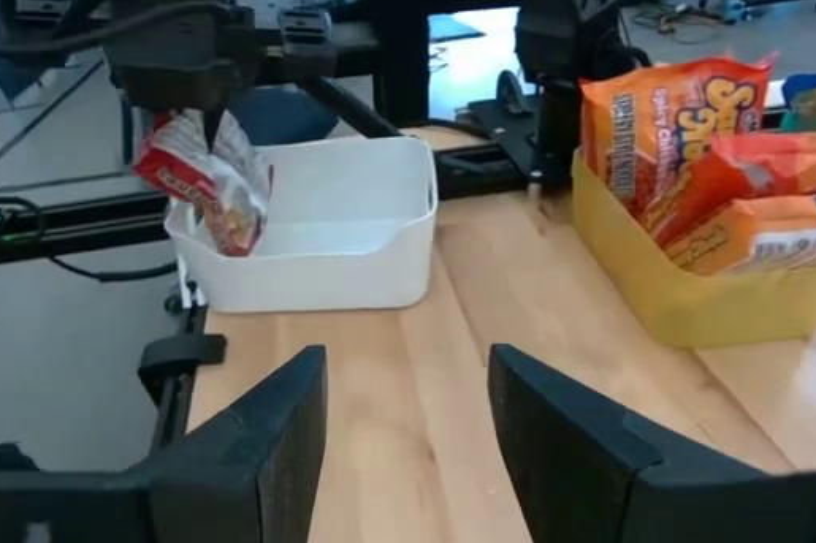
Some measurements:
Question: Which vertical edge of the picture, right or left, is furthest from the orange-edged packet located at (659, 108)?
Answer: left

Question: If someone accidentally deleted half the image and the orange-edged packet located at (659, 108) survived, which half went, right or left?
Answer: left

